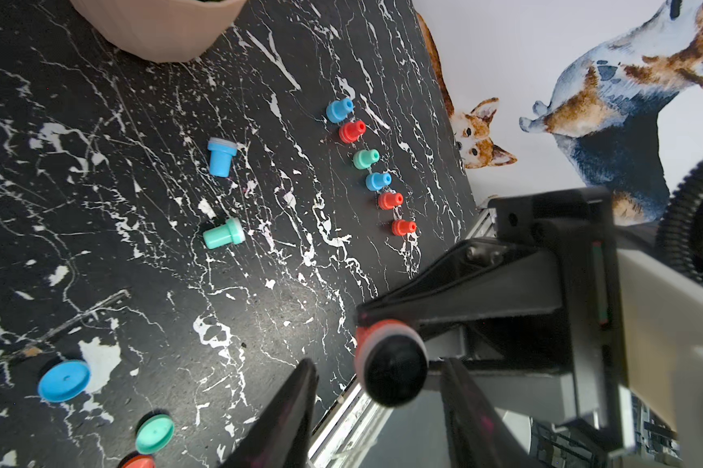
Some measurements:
Operator: Is the teal stamp @ column 223, row 234 on the left or right of the gripper as seen in the photo? Use a full sentence.
Robot: To grasp the teal stamp @ column 223, row 234, the jaws have to slide left.
Operator: Is the blue stamp @ column 219, row 157 on the left or right of the gripper as seen in the photo? Use a full sentence.
Robot: To grasp the blue stamp @ column 219, row 157, the jaws have to slide left.
Operator: How far does the arm still need to advance before the fingertips are even with the blue stamp @ column 219, row 157? Use a full sentence.
Robot: The axial distance from the jaws to the blue stamp @ column 219, row 157 is 0.213 meters.
Operator: Determine, in the wrist camera frame, whether the TCP must shift up or down to point straight at the blue stamp @ column 219, row 157. Use a full sentence.
Robot: Per the wrist feed, pointing the jaws at the blue stamp @ column 219, row 157 needs a move up.
Operator: In gripper-forward terms, how far away is the teal stamp @ column 223, row 234 from the tips? Use a full sentence.
Robot: Moving straight along its axis, the tool tip reaches the level of the teal stamp @ column 223, row 234 after 0.177 meters.
